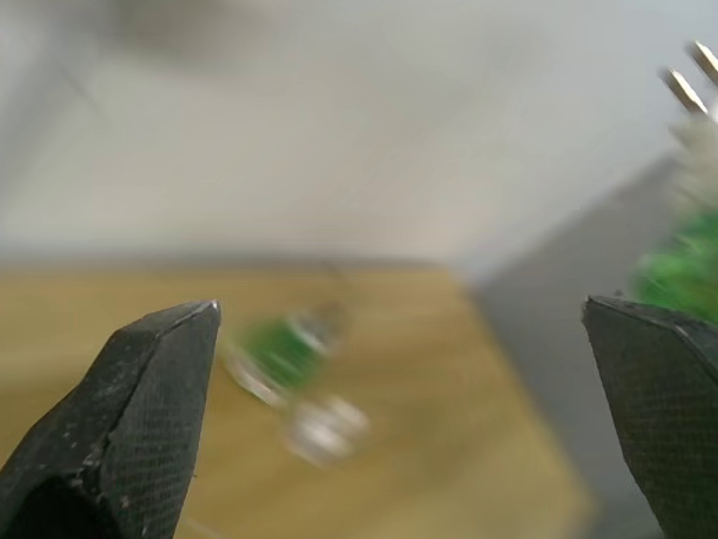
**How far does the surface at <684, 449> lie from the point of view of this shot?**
Its depth is about 7 cm.

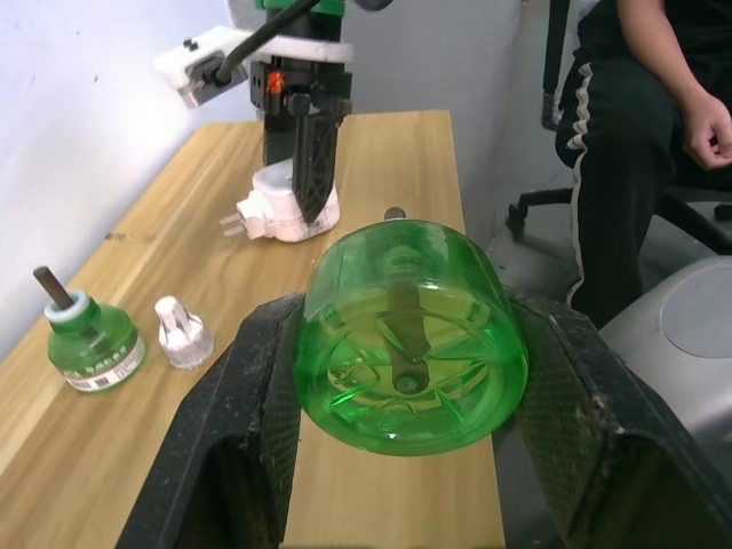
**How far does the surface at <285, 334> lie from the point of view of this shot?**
Its depth is about 8 cm.

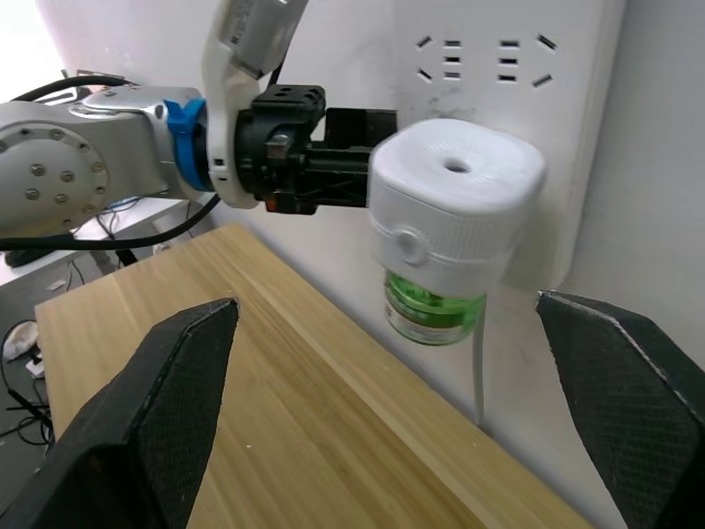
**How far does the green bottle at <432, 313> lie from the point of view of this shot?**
Its depth is about 18 cm.

